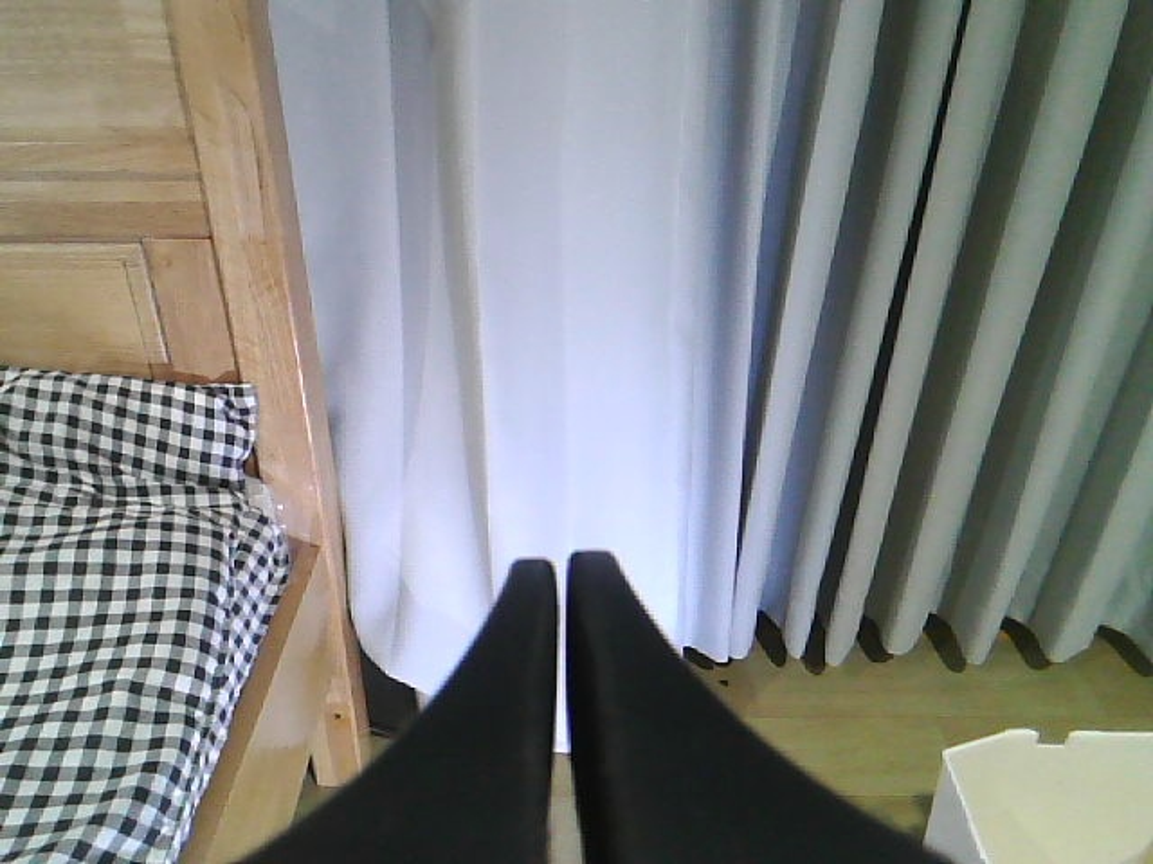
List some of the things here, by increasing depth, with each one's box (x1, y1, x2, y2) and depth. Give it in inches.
- white bin: [924, 729, 1153, 864]; 27.7 in
- black white checkered bedding: [0, 367, 288, 862]; 27.9 in
- wooden bed frame: [0, 0, 368, 862]; 31.6 in
- white sheer curtain: [272, 0, 1153, 691]; 41.6 in

